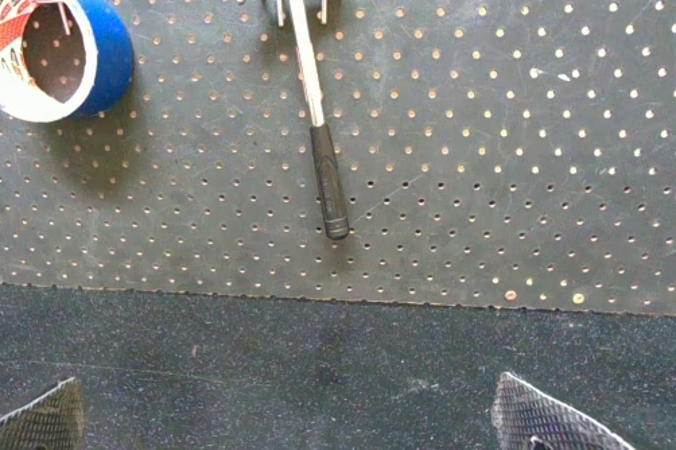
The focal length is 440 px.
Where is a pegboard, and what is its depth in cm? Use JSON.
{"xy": [525, 112], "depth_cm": 29.4}
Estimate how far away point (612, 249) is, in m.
0.329
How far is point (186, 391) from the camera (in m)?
0.293
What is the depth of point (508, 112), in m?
0.295
